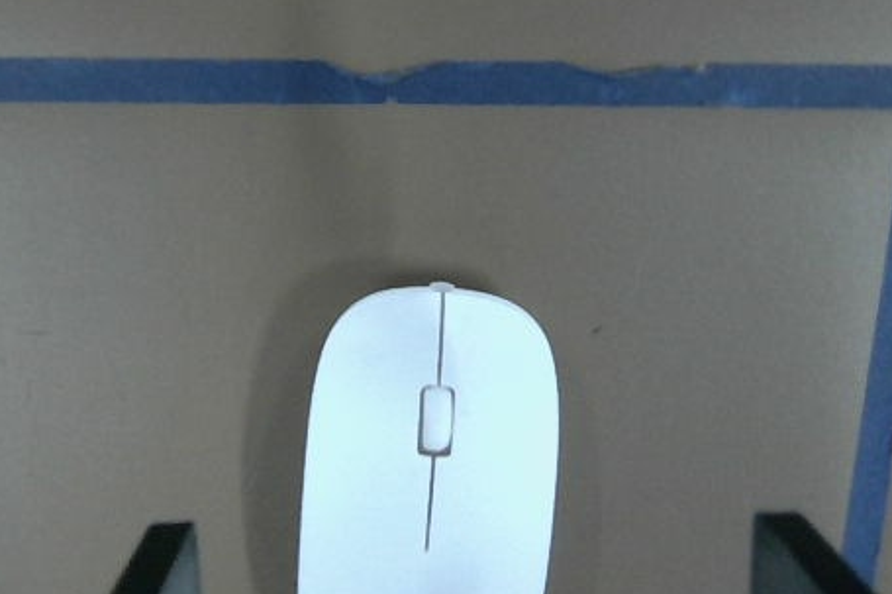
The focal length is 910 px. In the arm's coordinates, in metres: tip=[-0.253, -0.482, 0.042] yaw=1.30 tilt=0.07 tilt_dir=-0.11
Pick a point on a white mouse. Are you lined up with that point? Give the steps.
White mouse: at (434, 396)
Where the gripper would land: (454, 443)
Offset right in the image: about -0.004 m
Offset up in the image: about 0.010 m
Image right, in the arm's axes = (cos(yaw), sin(yaw)) = (cos(1.30), sin(1.30)) = (0.267, 0.964)
Image up, in the arm's axes = (-sin(yaw), cos(yaw)) = (-0.964, 0.267)
Move = offset right * image right + offset up * image up = -0.004 * (0.267, 0.964) + 0.010 * (-0.964, 0.267) = (-0.011, -0.001) m
Goal = tip + move = (-0.253, -0.482) + (-0.011, -0.001) = (-0.264, -0.483) m
Length of the move = sqrt((-0.011)^2 + (-0.001)^2) = 0.011 m
Lined up (within 0.02 m)? 0.011 < 0.02, so yes
